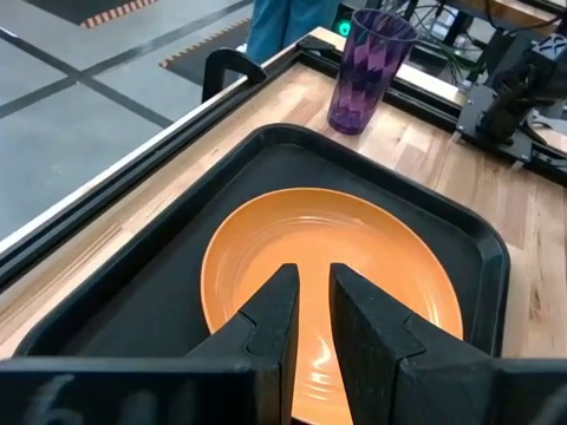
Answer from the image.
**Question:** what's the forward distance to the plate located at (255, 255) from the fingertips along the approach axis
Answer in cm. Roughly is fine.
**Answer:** Roughly 26 centimeters ahead of the tips.

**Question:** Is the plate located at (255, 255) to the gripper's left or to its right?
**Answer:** For the plate located at (255, 255), it's left.

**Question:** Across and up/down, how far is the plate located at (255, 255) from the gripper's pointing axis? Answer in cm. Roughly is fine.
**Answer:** It's 4 centimeters left and 12 centimeters down.

